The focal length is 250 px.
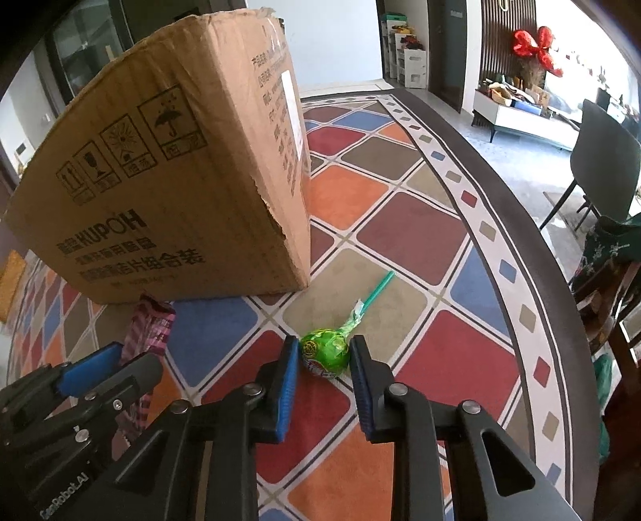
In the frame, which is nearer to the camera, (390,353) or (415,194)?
(390,353)

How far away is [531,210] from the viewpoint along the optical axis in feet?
3.61

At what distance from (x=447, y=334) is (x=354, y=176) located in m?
0.16

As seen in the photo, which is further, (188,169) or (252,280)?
(252,280)

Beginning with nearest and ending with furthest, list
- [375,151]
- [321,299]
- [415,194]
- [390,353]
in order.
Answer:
[390,353], [321,299], [415,194], [375,151]

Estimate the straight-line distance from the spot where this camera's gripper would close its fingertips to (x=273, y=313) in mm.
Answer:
41

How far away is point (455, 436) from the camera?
60 mm

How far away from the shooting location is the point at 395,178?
205 millimetres

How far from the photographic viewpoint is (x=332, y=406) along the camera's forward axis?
0.12m

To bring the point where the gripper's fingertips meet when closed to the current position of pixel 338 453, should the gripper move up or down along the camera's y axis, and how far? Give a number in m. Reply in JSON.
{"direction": "down", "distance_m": 0.053}

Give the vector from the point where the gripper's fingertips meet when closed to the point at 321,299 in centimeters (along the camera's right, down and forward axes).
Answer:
(-0.2, -2.2, 2.2)

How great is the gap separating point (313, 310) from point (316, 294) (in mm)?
11

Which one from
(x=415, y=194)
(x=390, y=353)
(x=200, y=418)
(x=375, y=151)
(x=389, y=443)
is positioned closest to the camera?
(x=200, y=418)

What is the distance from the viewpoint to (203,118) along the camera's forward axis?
0.180 ft

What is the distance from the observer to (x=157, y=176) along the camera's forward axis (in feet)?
0.23

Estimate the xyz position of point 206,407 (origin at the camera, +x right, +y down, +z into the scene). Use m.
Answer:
(-0.040, 0.045, 0.069)

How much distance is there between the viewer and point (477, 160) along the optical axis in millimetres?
210

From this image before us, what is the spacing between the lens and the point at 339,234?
0.18 meters

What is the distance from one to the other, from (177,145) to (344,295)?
0.12 metres

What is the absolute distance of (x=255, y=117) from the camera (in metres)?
0.07

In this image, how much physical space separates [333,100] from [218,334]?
0.41 metres

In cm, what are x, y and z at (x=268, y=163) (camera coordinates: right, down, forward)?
(-2.1, -4.2, 8.4)

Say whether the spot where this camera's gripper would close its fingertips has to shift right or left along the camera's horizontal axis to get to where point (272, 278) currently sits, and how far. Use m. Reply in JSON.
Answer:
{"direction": "left", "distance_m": 0.030}

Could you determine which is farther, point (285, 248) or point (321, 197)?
point (321, 197)

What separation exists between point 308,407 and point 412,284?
95mm

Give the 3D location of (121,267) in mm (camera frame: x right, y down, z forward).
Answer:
(-129, -6, 118)

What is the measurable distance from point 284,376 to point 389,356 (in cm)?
6.4
